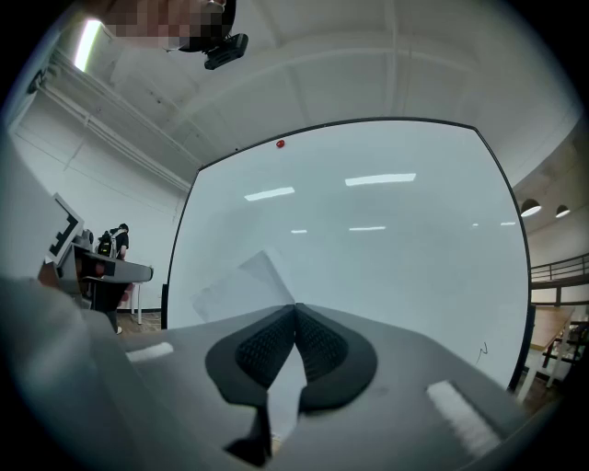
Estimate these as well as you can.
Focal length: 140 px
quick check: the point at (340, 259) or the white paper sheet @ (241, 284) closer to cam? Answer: point at (340, 259)
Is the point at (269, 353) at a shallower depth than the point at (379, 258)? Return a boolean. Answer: true
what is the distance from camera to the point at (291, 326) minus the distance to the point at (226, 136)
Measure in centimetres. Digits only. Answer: -223.5
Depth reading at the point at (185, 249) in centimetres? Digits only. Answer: 43.6
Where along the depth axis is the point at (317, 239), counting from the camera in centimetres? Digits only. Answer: 27.6
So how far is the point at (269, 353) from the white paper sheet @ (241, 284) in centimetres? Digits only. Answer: 26.0
